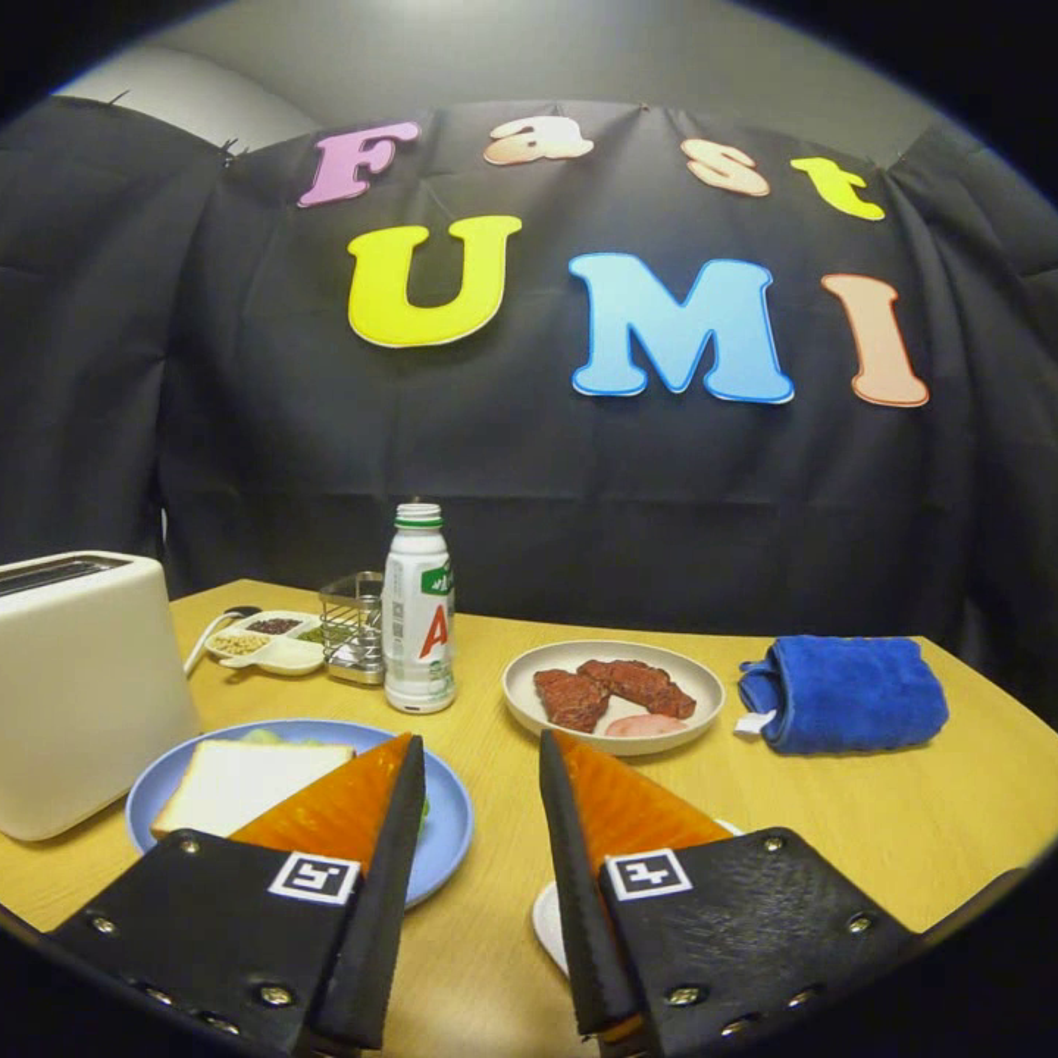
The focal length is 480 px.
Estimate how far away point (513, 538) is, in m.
0.712
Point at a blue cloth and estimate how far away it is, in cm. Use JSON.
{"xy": [850, 692], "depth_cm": 30.2}
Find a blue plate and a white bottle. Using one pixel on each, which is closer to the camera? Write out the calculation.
Blue plate: pixel (445, 835), depth ~ 22.8 cm
White bottle: pixel (419, 578), depth ~ 37.8 cm
Comparison: 22.8 < 37.8
Answer: blue plate
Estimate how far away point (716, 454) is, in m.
0.634
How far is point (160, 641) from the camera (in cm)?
26.2
